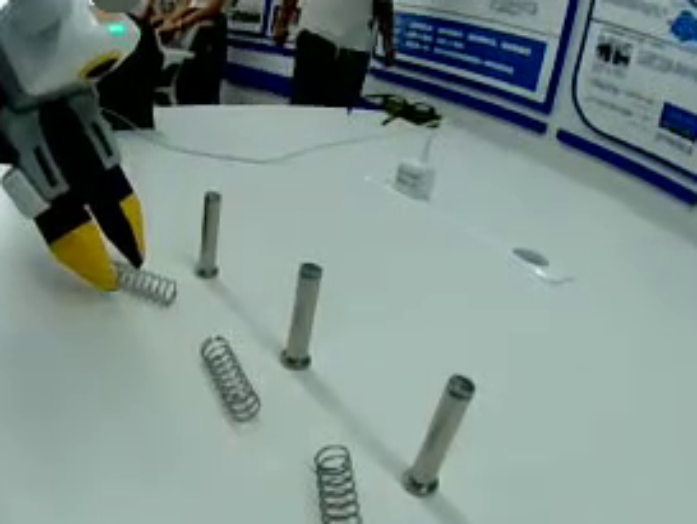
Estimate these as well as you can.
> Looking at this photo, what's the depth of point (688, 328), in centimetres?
47.6 centimetres
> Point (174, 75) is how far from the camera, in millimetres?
2299 millimetres
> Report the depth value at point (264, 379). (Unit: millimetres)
270 millimetres
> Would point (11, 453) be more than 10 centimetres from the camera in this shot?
yes
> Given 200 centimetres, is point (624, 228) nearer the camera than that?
yes
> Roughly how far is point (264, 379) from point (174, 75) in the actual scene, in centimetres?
235.4 centimetres
